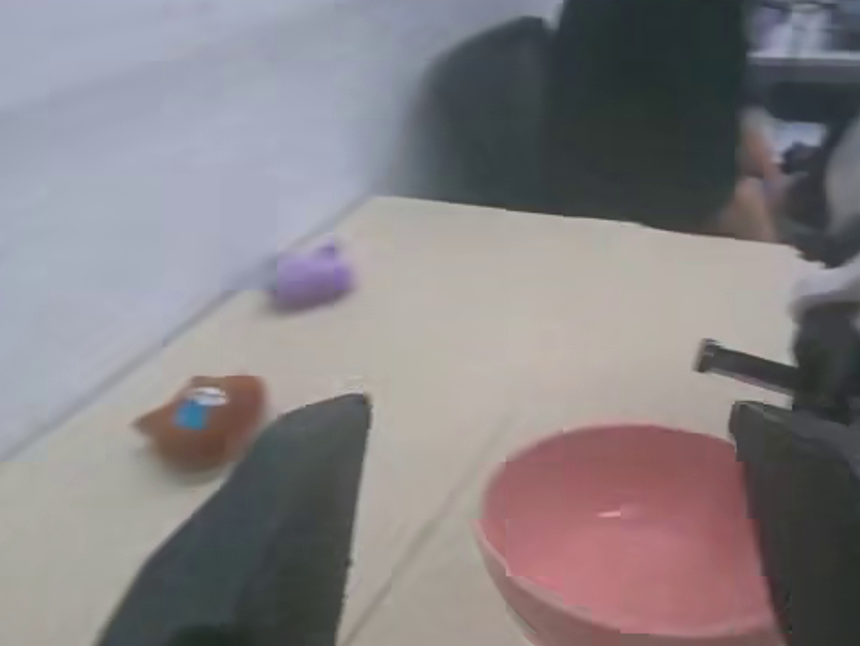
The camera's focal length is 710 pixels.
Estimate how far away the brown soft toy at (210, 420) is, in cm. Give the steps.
True size ≈ 9.7 cm
Edge pixels: (161, 457), (262, 383)
Size in pixels = sqrt((262 - 161)^2 + (457 - 383)^2) = 125 px
Distance = focal length * true size / size in pixels = 710 * 9.7 / 125 = 55.1 cm
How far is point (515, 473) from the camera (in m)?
0.273
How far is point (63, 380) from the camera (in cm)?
64.3
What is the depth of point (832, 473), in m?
0.074
